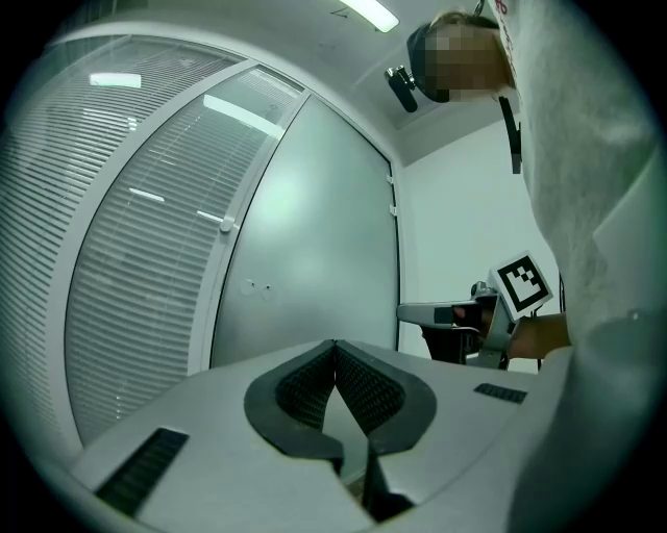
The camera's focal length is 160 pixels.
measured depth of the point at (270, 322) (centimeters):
43.2
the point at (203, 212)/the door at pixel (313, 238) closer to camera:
point at (203, 212)
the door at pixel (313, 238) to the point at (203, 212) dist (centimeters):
36.9
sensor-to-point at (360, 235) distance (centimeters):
75.4
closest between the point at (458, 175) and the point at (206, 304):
point at (206, 304)
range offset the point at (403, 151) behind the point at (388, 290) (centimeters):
79.5
